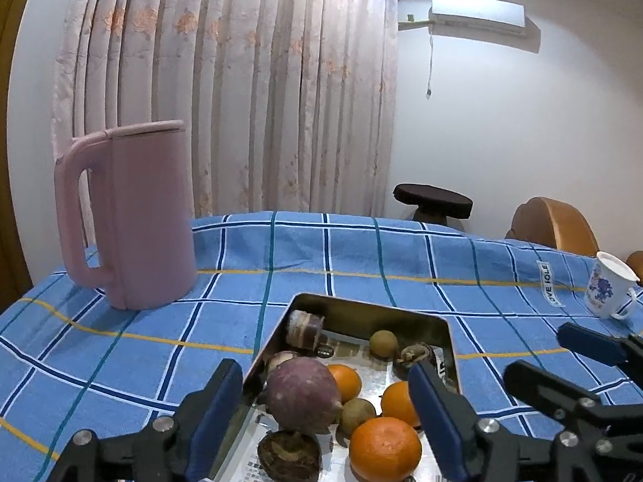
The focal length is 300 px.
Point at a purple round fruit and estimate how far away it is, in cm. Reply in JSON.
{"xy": [302, 393], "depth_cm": 16.4}
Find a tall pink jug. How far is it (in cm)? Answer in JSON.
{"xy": [138, 165], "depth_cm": 24.6}
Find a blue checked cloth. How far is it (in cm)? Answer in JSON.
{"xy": [457, 274], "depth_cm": 42.0}
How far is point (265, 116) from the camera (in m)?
1.162
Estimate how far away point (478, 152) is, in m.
2.149
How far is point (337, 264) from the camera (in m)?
0.420
